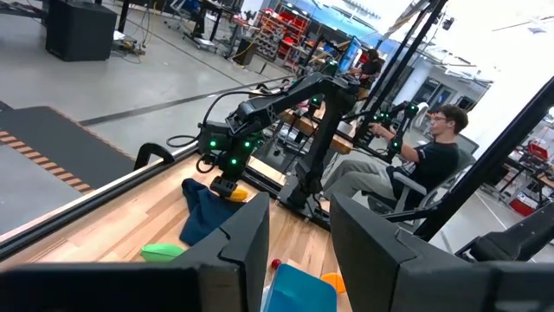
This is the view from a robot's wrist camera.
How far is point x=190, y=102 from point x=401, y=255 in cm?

371 cm

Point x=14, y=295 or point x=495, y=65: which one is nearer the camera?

The closer one is point x=14, y=295.

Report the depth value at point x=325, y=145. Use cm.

Somewhere near 80 cm.

